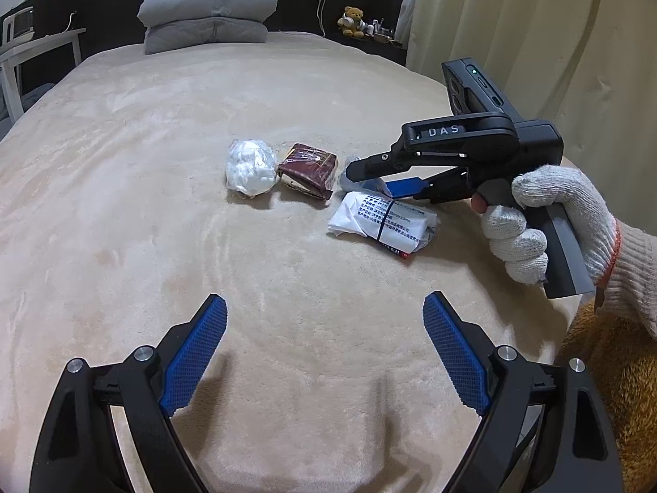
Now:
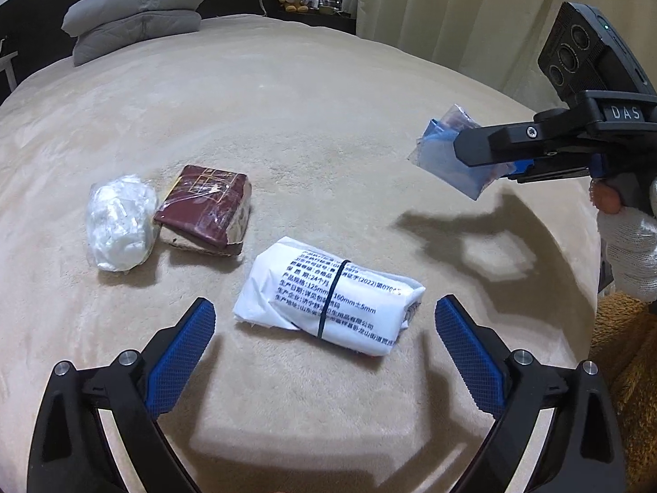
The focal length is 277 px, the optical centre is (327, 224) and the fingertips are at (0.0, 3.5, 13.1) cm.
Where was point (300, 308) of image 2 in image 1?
[370, 219]
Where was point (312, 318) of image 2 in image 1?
[376, 225]
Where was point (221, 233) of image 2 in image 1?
[322, 183]
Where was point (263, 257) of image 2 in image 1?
[351, 193]
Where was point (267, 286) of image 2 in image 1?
[353, 207]
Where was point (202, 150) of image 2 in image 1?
[299, 138]
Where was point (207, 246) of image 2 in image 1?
[312, 189]
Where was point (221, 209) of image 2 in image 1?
[322, 170]
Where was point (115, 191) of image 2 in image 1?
[257, 145]
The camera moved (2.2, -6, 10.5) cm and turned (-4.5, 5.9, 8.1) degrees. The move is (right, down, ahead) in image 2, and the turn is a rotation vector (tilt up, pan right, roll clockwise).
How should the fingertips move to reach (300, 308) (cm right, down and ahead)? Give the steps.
In image 1: (370, 219)
Lens distortion: small
Without the rotation = (370, 219) rotated by (4.5, -5.9, -8.1) degrees = (339, 193)
Parallax in y = 193 - 308 = -115 px
Pixels from centre = 193 - 224 = -31 px
Depth = (focal length * move down - pixels from centre * move ahead) / parallax = (277 * (-6) - (-31) * 10.5) / (-115) = (-1662 - (-325.5)) / (-115) = -1336.5 / (-115) = 11.6 cm
Right of the camera = (x - centre x) * depth / focal length = (300 - 327) * 11.6 / 277 = -1.1 cm
Down from the camera = (y - centre y) * depth / focal length = (308 - 224) * 11.6 / 277 = 3.5 cm
From the fingertips = (right, down, depth) - fingertips = (-1.1, 3.5, 11.6) - (0.0, 3.5, 13.1) = (-1.1, 0.0, -1.5) cm
If I closed now, would that point be between the fingertips? yes
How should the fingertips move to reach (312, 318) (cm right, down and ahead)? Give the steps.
In image 1: (376, 225)
Lens distortion: small
Without the rotation = (376, 225) rotated by (4.5, -5.9, -8.1) degrees = (345, 199)
Parallax in y = 199 - 318 = -119 px
Pixels from centre = 199 - 224 = -25 px
Depth = (focal length * move down - pixels from centre * move ahead) / parallax = (277 * (-6) - (-25) * 10.5) / (-119) = (-1662 - (-262.5)) / (-119) = -1399.5 / (-119) = 11.8 cm
Right of the camera ≈ -0.6 cm
Down from the camera ≈ 4.2 cm
From the fingertips = (right, down, depth) - fingertips = (-0.6, 4.2, 11.8) - (0.0, 3.5, 13.1) = (-0.6, 0.7, -1.3) cm
If I closed now, would that point be between the fingertips? yes
